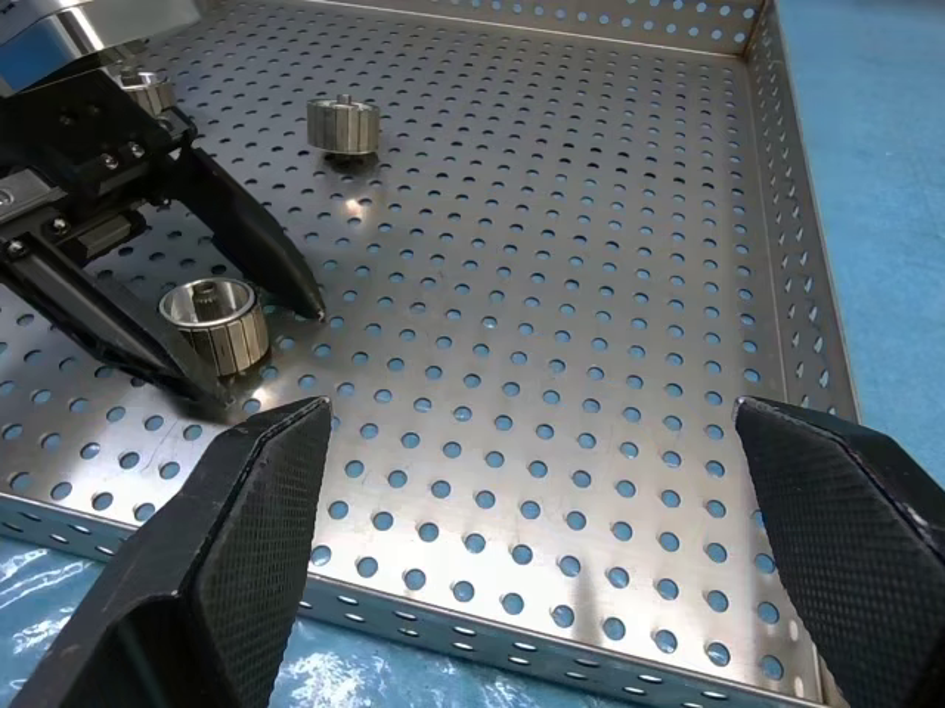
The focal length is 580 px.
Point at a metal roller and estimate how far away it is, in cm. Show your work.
Location: (214, 310)
Opposite edges: (189, 283), (260, 357)
Size in pixels = √((260 − 189)² + (357 − 283)²) = 103 px
Physical size ≈ 3.7 cm
Distance = focal length × physical size ÷ size in pixels = 580 × 3.7 ÷ 103 = 20.8 cm
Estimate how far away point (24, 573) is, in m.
0.164
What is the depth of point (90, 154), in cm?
17.1
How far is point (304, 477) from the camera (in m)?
0.087
